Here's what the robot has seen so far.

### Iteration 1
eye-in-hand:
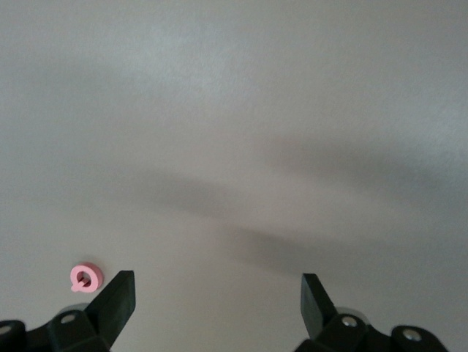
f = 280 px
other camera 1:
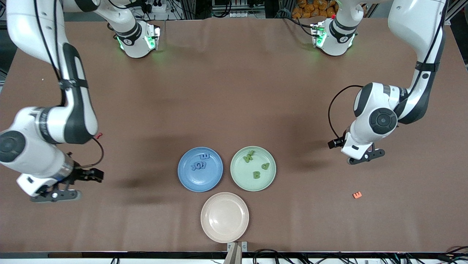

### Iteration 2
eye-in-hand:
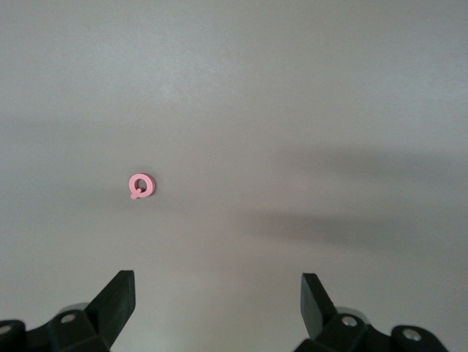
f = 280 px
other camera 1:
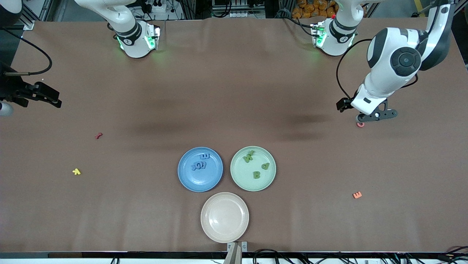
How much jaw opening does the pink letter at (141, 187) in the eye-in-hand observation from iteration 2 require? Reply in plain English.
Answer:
The pink letter at (141, 187) in the eye-in-hand observation from iteration 2 is approximately 3.5 centimetres in width.
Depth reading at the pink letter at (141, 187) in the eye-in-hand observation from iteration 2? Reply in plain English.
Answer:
The depth at the pink letter at (141, 187) in the eye-in-hand observation from iteration 2 is 37.2 centimetres.
